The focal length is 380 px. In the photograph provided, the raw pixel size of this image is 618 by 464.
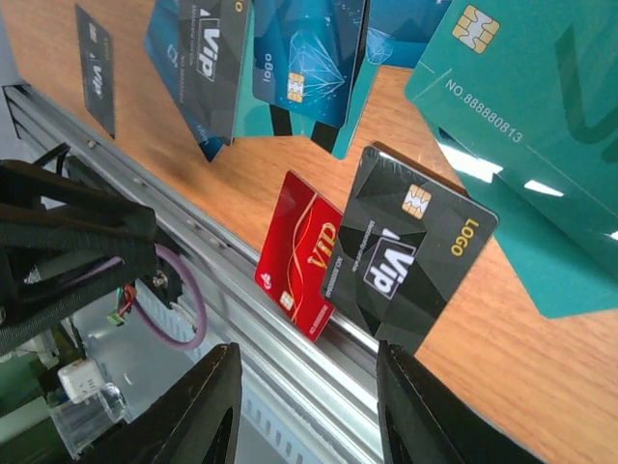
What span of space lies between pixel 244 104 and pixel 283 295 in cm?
10.5

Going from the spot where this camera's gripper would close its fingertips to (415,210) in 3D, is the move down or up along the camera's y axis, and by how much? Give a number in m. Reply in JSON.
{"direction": "up", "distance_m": 0.041}

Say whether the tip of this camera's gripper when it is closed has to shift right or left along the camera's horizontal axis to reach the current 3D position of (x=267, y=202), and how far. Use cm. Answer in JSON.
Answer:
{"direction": "left", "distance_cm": 2.1}

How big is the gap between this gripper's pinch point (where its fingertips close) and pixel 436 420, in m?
0.042

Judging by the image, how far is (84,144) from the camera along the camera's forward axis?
1.213 feet

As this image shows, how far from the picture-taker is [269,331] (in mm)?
241

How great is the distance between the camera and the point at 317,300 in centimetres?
19.8

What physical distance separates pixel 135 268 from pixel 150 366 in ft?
1.129

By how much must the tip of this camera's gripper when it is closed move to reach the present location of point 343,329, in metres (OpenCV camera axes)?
(0.020, 0.022, 0.118)

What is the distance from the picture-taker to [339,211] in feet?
0.547

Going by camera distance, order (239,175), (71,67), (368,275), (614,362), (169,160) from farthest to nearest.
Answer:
(71,67) > (169,160) > (239,175) > (368,275) > (614,362)

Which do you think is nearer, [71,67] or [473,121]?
[473,121]

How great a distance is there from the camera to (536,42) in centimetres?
9.4

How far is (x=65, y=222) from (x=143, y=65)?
0.129 meters

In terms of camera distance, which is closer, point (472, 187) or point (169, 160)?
point (472, 187)

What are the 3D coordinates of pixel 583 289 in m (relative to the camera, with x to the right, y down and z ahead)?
(0.080, 0.017, 0.108)

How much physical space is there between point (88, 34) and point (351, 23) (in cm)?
23.8

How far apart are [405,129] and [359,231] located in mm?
47

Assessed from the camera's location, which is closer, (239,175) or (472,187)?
(472,187)

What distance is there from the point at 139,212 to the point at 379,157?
0.143 meters

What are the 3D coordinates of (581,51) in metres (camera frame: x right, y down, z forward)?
(0.065, -0.042, 0.088)

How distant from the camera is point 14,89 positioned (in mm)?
488

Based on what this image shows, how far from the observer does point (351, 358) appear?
21.0 centimetres

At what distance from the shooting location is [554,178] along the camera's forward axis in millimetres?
102

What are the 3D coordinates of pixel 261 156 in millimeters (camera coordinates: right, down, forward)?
(-22, -36, 190)

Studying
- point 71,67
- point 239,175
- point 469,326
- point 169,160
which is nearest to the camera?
point 469,326

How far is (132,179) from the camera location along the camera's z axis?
31.6cm
